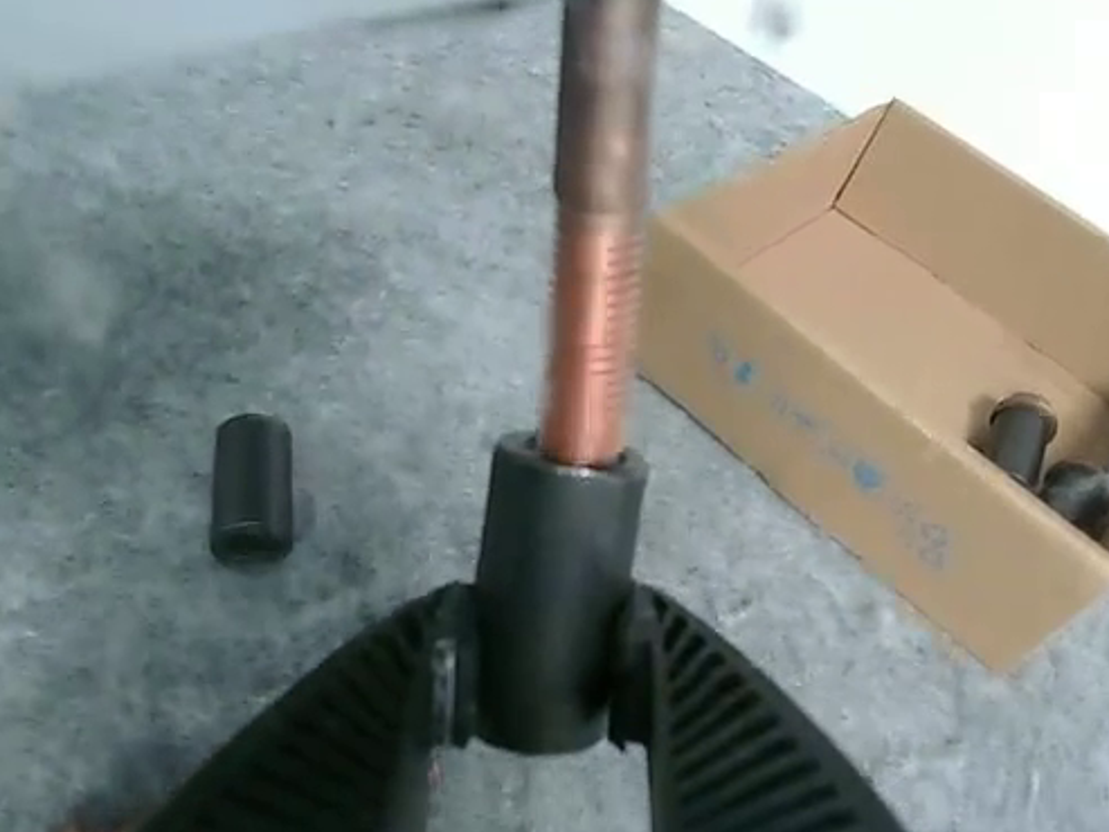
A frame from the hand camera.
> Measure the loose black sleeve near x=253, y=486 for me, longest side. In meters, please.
I'd guess 0.037 meters.
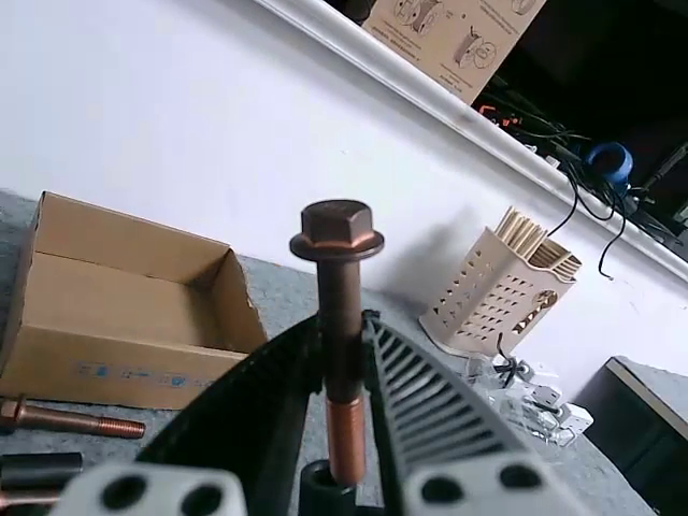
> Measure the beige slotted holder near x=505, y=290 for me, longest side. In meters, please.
I'd guess 0.231 meters.
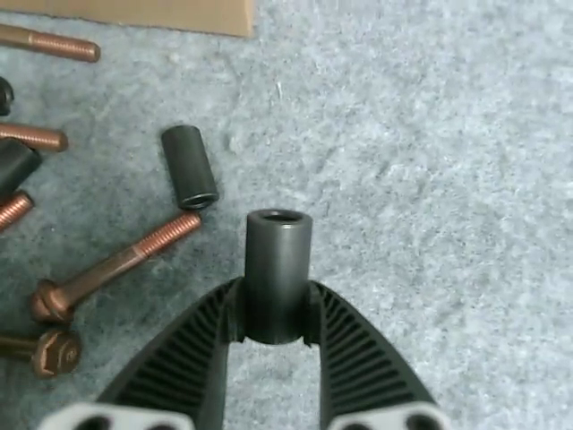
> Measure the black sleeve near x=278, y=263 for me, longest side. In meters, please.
I'd guess 0.040 meters.
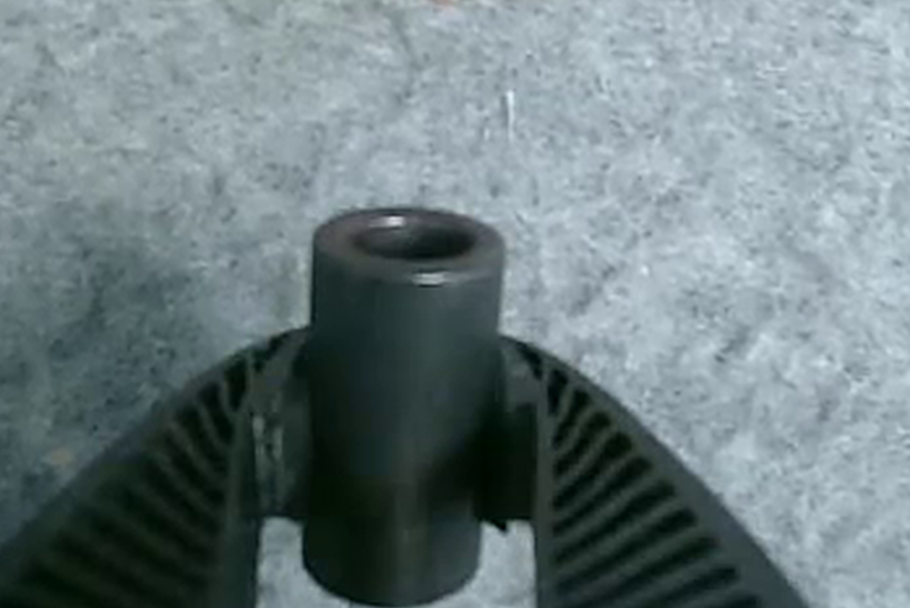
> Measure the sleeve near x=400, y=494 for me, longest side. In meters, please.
I'd guess 0.040 meters.
